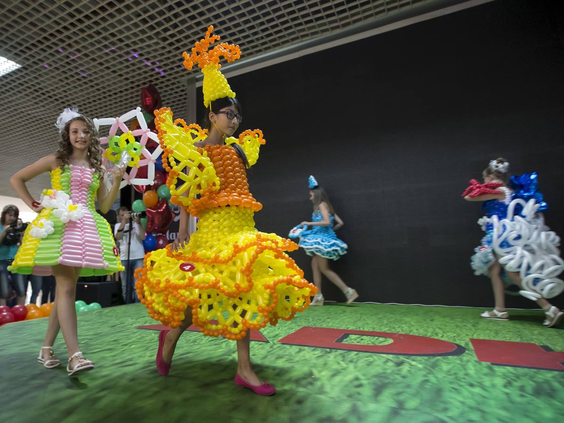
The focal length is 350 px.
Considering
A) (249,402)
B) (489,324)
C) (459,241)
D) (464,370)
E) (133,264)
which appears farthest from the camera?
(133,264)

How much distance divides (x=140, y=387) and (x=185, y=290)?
55cm

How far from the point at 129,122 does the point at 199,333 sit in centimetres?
510

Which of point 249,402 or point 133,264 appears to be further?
point 133,264

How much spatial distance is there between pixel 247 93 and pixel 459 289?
13.2ft

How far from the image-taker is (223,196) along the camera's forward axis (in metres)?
1.64

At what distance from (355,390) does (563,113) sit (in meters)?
3.89

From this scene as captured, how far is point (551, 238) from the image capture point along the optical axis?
2.83 meters

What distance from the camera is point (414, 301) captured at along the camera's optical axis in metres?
4.14

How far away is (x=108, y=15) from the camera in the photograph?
426 cm

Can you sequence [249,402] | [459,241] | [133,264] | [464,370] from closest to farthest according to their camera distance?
[249,402], [464,370], [459,241], [133,264]

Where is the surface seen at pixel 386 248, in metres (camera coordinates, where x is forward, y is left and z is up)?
(4.35, -1.31, -0.46)

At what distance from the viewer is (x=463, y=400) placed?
1.41 m

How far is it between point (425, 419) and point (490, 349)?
119 cm

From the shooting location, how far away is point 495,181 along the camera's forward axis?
3.17m

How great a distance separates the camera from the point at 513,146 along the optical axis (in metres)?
3.86

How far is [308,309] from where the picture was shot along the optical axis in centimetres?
402

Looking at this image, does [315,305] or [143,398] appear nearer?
[143,398]

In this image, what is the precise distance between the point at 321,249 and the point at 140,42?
12.0 feet

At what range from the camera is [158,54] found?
16.3 feet

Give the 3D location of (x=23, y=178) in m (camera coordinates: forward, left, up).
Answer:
(2.03, 1.51, 0.19)

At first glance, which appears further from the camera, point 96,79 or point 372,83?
point 96,79

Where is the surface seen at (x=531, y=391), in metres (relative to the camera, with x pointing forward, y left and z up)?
(1.48, -1.06, -0.77)
